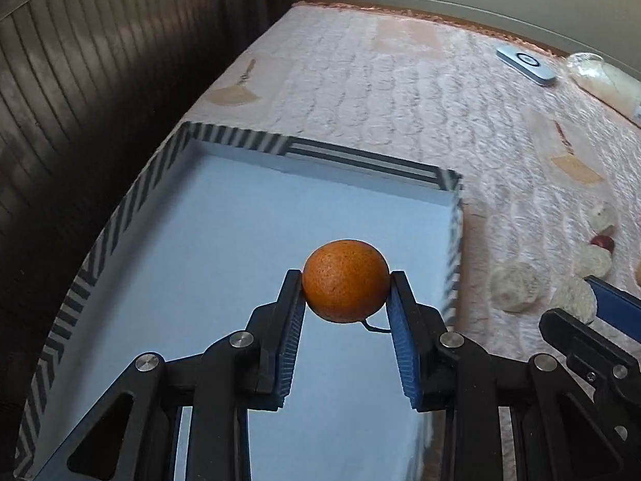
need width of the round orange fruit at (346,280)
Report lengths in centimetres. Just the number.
3.1

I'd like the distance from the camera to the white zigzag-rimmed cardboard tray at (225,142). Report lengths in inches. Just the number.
9.7

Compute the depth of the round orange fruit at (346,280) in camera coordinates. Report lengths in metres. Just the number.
0.102

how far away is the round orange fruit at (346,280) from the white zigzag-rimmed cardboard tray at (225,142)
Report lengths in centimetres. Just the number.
19.0

